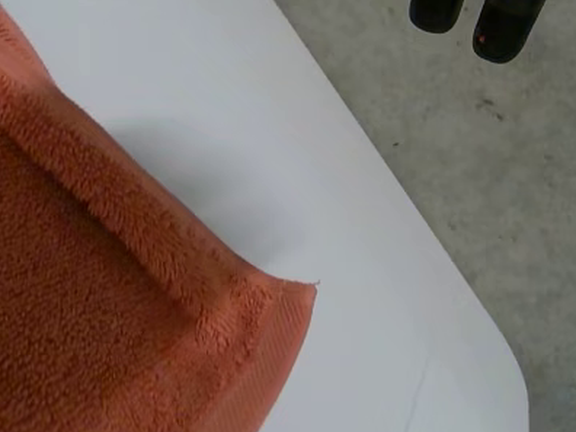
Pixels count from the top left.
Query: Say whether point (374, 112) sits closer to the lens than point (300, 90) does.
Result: no
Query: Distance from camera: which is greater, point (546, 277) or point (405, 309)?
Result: point (546, 277)
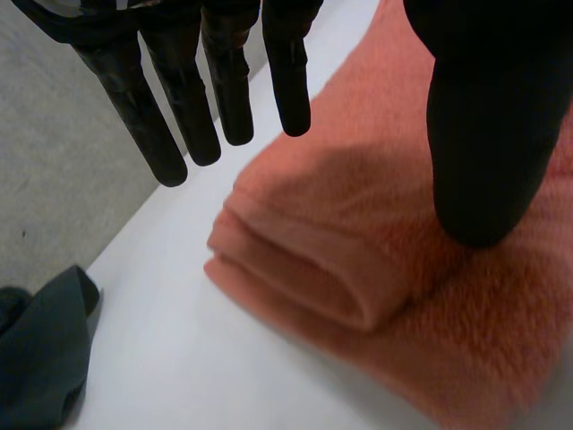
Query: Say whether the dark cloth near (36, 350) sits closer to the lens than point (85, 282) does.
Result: yes
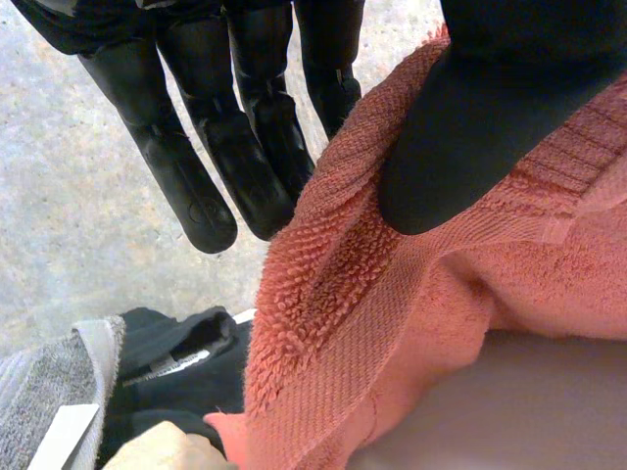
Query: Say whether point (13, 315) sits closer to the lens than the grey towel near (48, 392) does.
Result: no
